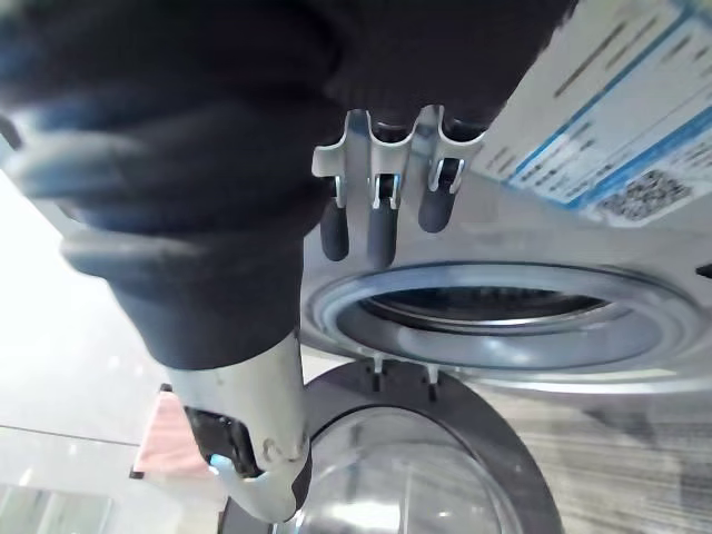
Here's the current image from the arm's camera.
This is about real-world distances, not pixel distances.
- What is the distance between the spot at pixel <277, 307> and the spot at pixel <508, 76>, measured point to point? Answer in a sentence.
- The distance from the spot at pixel <277, 307> to the spot at pixel <508, 76> is 8.3cm.
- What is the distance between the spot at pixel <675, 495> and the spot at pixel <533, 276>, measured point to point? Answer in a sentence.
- The distance from the spot at pixel <675, 495> to the spot at pixel <533, 276> is 54.1cm.
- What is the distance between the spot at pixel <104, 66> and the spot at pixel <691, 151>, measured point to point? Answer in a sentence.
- The distance from the spot at pixel <104, 66> to the spot at pixel <691, 151> is 14.4cm.
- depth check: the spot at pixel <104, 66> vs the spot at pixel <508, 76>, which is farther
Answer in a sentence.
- In terms of distance to the camera, between the spot at pixel <104, 66> and the spot at pixel <508, 76> the larger belongs to the spot at pixel <508, 76>.
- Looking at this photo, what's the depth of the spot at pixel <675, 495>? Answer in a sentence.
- Looking through the camera, the spot at pixel <675, 495> is about 48.4cm away.
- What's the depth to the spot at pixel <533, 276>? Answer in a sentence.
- Relative to the camera, the spot at pixel <533, 276> sits at a depth of 23.6cm.
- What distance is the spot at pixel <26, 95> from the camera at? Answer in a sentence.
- The spot at pixel <26, 95> lies at roughly 4.5cm from the camera.
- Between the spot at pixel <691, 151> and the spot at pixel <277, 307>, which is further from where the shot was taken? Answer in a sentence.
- Out of the spot at pixel <277, 307> and the spot at pixel <691, 151>, the one further from the camera is the spot at pixel <691, 151>.
